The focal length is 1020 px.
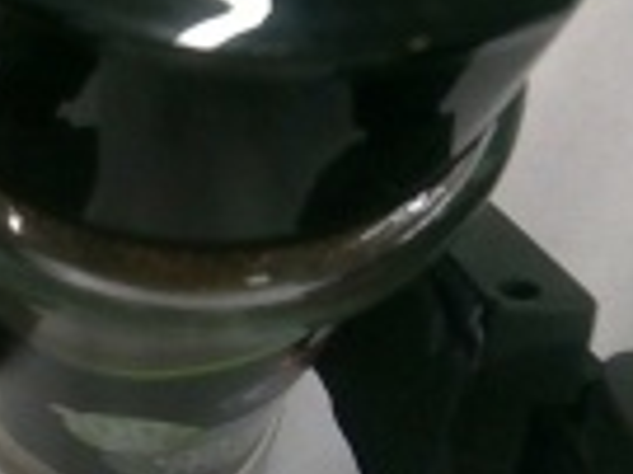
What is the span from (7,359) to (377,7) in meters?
0.046

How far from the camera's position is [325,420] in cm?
13.5

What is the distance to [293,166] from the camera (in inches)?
1.61

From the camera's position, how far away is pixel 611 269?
0.157 m

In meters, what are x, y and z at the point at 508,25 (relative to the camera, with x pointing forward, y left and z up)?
(0.035, -0.006, 0.007)

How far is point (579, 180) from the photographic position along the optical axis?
0.163 meters

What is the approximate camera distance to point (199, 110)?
3.6 centimetres

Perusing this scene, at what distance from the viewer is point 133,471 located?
89 mm

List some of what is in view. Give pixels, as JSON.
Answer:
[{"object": "small glass spice jar", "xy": [138, 396]}]

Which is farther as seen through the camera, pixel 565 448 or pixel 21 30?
pixel 565 448

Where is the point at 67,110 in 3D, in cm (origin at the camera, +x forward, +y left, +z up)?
(3.7, 0.9, 0.5)

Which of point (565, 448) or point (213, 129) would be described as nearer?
point (213, 129)

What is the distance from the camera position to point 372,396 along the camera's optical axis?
0.250 feet

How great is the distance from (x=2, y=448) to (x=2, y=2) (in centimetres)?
7.4

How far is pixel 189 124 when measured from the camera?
37mm

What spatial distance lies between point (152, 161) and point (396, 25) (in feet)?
0.037
